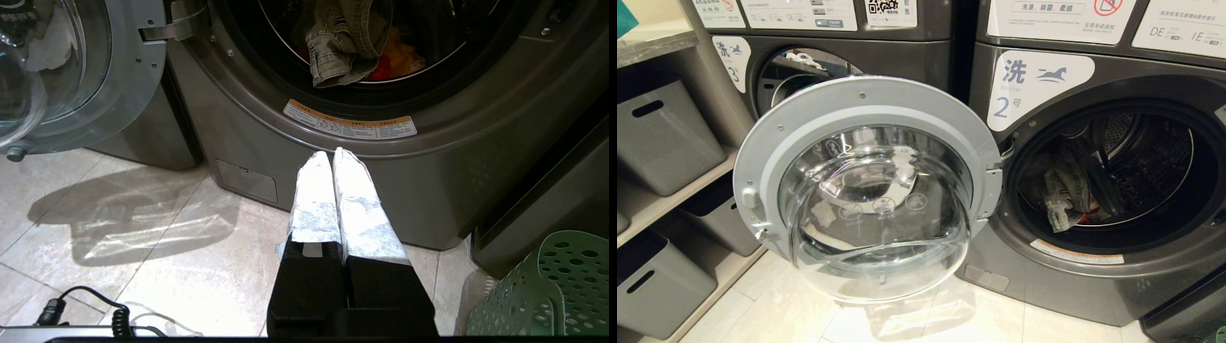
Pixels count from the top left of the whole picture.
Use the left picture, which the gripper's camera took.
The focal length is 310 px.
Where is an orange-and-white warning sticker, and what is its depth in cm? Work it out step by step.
Position in the image: (350, 124)
Edges: (284, 113), (416, 132)
Size in the image = √((416 - 284)² + (132 - 113)²) = 133 px
Real size ≈ 23.8 cm
Depth = focal length · real size / size in the image = 310 · 23.8 / 133 = 55.5 cm
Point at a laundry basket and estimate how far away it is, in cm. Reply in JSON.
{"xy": [547, 295], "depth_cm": 37.2}
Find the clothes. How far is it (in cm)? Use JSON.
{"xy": [352, 52], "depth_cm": 56.7}
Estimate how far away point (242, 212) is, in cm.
82.1
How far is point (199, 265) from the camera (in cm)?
73.2
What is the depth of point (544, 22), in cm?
35.8
